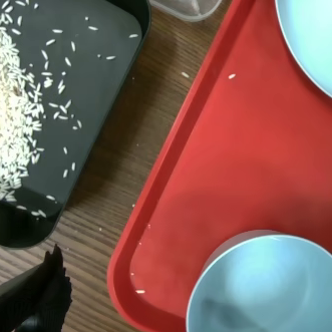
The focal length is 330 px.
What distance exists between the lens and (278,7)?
0.223m

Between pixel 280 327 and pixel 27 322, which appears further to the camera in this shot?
pixel 280 327

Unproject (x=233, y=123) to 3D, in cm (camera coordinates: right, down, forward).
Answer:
(5.2, -3.3, 24.8)

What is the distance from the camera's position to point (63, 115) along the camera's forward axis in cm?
25.3

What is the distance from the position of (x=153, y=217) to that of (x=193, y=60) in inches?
4.90

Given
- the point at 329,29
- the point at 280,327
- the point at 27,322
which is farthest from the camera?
the point at 280,327

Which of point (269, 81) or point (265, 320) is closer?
point (269, 81)

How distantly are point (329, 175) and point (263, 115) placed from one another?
74mm

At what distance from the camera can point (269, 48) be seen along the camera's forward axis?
240 millimetres

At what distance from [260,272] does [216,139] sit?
4.50 inches

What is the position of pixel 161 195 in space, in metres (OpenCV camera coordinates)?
(-0.003, 0.023, 0.258)

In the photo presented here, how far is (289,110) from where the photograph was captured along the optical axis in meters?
0.245

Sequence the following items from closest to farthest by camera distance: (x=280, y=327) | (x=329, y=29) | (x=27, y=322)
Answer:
(x=27, y=322), (x=329, y=29), (x=280, y=327)

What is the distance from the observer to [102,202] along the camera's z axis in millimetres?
263

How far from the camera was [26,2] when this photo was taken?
244 millimetres

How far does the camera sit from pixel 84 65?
24.8cm

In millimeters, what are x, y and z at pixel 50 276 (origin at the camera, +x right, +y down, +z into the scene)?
(-30, 30, 94)

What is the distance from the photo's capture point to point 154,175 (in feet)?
0.796

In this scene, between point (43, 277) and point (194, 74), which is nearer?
point (43, 277)

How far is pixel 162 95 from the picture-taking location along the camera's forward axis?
0.821ft

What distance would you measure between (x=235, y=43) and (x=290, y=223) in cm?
15.0

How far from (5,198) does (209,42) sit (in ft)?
0.626

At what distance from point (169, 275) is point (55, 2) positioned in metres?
0.219
